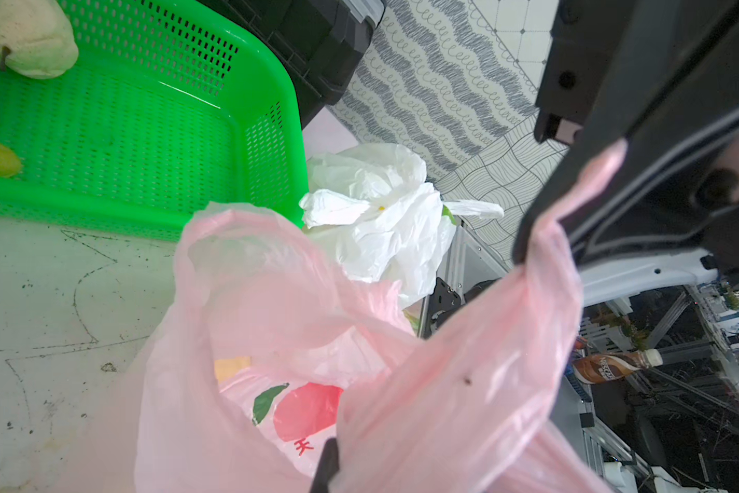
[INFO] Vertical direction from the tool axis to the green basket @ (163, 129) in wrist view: up
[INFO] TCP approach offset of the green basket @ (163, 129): 372 millimetres
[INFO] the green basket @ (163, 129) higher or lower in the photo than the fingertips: higher
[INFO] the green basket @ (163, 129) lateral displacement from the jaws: 213 millimetres to the left
